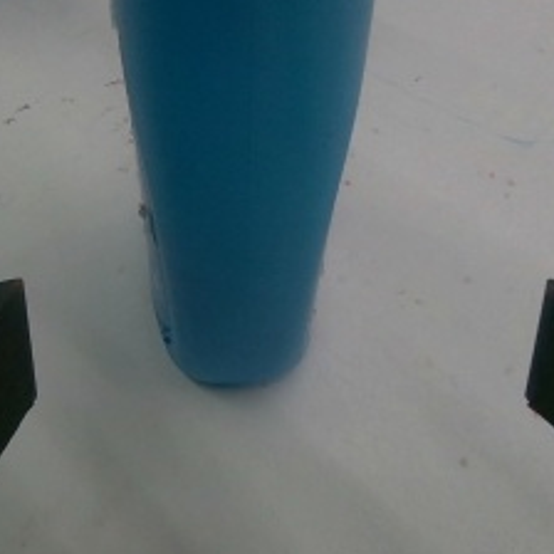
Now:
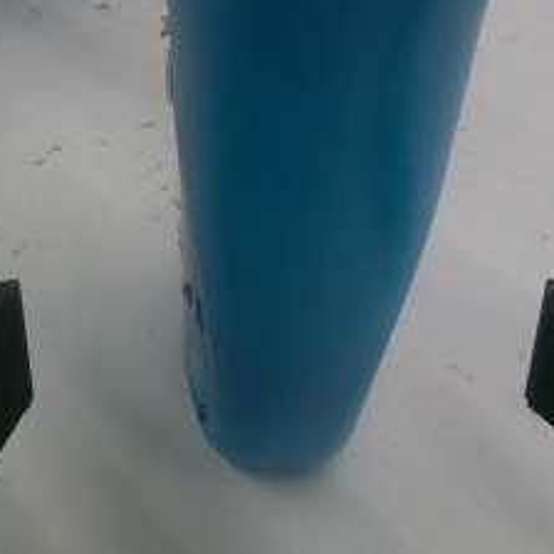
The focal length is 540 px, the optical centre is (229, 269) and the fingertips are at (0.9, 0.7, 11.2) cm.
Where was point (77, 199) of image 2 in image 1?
[48, 153]
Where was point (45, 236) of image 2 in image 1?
[18, 188]
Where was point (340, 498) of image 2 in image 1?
[297, 410]
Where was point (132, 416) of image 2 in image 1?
[103, 347]
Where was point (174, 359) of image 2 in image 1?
[141, 294]
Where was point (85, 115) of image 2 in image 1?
[53, 74]
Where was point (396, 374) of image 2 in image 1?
[350, 299]
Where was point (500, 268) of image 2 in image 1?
[450, 203]
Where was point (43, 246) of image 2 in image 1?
[16, 197]
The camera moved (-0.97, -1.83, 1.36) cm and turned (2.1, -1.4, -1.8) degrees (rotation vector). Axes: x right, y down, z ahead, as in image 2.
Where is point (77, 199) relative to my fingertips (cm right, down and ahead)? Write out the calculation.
In image 1: (48, 153)
Lens distortion: small
With the camera's turn undone = (48, 153) rotated by (-2.1, 1.4, 1.8) degrees = (67, 169)
Shift in y = 169 - 199 = -30 px
Pixels from centre = 169 - 269 = -100 px
Depth = (focal length × move down - pixels from centre × move ahead) / shift = (540 × (-1.83) - (-100) × 1.36) / (-30) = (-988.2 - (-136)) / (-30) = -852.2 / (-30) = 28.4 cm
Right of the camera = (x - centre x) × depth / focal length = (77 - 229) × 28.4 / 540 = -8.0 cm
Down from the camera = (y - centre y) × depth / focal length = (199 - 269) × 28.4 / 540 = -3.7 cm
Offset = (right, down, depth) - fingertips = (-8.0, -3.7, 28.4) - (0.9, 0.7, 11.2) = (-8.9, -4.4, 17.2) cm
Between the fingers? no
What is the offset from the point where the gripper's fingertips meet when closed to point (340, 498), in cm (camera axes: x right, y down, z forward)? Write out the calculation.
In image 1: (297, 410)
Lens distortion: small
With the camera's turn undone = (297, 410) rotated by (-2.1, 1.4, 1.8) degrees = (306, 434)
Shift in y = 434 - 498 = -64 px
Pixels from centre = 434 - 269 = 165 px
Depth = (focal length × move down - pixels from centre × move ahead) / shift = (540 × (-1.83) - 165 × 1.36) / (-64) = (-988.2 - 224.4) / (-64) = -1212.6 / (-64) = 18.9 cm
Right of the camera = (x - centre x) × depth / focal length = (340 - 229) × 18.9 / 540 = 3.9 cm
Down from the camera = (y - centre y) × depth / focal length = (498 - 269) × 18.9 / 540 = 8.0 cm
Offset = (right, down, depth) - fingertips = (3.9, 8.0, 18.9) - (0.9, 0.7, 11.2) = (3.0, 7.3, 7.7) cm
Between the fingers? no
